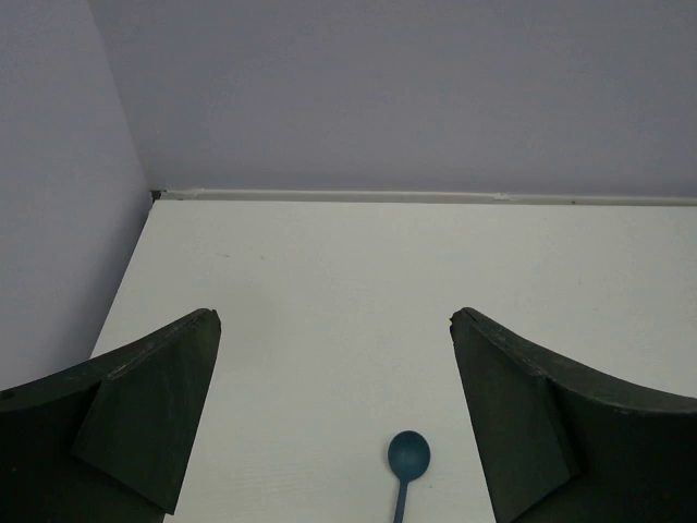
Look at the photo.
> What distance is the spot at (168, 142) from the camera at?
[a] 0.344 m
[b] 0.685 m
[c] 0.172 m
b
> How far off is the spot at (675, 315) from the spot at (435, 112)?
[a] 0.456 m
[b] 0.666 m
a
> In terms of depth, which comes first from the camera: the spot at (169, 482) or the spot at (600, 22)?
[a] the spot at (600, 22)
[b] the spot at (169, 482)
b
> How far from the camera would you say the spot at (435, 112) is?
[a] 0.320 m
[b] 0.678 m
b
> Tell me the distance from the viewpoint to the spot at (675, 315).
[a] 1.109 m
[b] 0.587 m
b
